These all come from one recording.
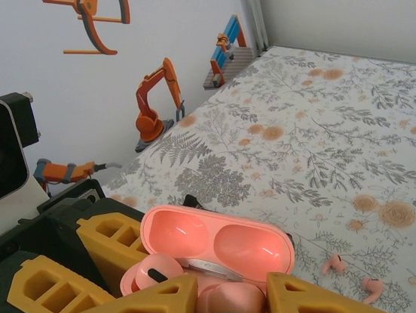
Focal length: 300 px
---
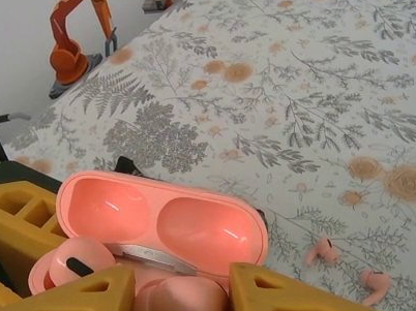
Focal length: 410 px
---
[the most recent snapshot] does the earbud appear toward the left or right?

right

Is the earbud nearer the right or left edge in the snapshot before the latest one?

right

